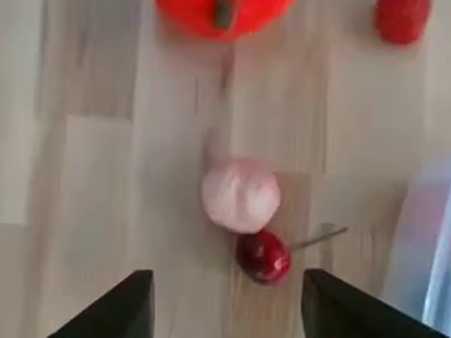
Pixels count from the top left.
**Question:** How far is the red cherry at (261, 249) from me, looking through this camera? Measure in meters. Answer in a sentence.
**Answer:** The distance from the camera to the red cherry at (261, 249) is 0.202 m.

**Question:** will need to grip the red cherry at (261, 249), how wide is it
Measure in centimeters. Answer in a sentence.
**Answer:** Side to side, the width of the red cherry at (261, 249) is about 2.4 cm.

